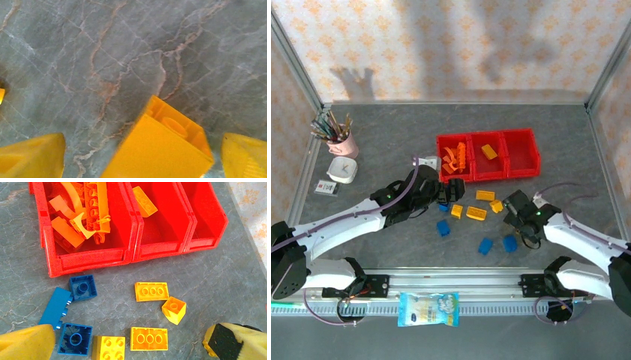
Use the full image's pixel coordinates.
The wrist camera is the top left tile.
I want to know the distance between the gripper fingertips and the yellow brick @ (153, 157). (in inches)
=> 0.5 inches.
